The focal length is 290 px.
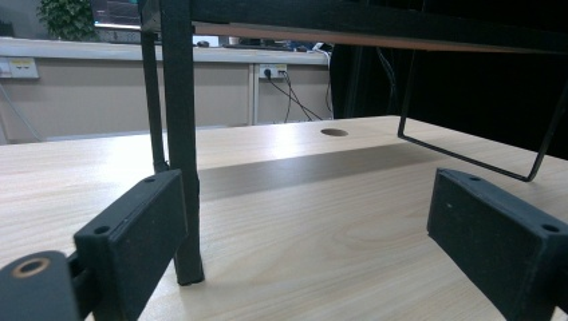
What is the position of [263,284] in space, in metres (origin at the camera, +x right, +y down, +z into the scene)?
(-0.014, 0.082, 0.195)

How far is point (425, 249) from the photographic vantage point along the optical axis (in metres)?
0.24

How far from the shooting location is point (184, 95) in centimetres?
16.7

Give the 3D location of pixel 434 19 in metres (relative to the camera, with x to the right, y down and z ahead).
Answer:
(0.115, -0.108, 0.220)

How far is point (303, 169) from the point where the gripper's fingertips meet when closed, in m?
0.28

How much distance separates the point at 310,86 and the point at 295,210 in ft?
5.87

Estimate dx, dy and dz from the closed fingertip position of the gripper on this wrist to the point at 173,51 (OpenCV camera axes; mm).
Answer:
(-70, -68, 45)

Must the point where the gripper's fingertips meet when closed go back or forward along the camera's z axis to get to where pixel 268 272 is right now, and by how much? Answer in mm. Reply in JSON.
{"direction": "forward", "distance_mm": 92}

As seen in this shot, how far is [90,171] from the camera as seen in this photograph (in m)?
0.36

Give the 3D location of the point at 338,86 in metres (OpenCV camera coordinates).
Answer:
(0.333, -0.458, 1.771)

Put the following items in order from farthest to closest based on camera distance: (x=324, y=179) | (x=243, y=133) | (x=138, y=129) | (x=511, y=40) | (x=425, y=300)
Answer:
(x=138, y=129) > (x=243, y=133) > (x=324, y=179) > (x=511, y=40) > (x=425, y=300)

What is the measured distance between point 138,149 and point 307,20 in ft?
1.20

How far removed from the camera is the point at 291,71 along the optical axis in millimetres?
1874

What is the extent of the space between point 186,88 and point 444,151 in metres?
0.47

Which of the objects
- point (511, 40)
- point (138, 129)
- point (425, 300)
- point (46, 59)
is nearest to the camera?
point (425, 300)

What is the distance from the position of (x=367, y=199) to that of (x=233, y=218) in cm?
14.7

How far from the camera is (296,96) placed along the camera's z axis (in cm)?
195.4

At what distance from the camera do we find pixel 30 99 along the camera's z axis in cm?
117.3

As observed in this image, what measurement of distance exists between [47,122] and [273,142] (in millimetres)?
1232

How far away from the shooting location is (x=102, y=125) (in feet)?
4.34

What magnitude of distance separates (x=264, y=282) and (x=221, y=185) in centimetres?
16.0

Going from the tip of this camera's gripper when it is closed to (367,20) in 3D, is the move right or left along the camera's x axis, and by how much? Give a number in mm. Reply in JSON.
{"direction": "right", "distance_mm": 47}

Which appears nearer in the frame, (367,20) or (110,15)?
(367,20)

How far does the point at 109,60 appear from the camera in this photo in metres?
1.24

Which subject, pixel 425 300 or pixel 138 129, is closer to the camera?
pixel 425 300

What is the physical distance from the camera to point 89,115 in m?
1.28

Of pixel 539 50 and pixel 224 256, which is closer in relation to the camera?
pixel 224 256
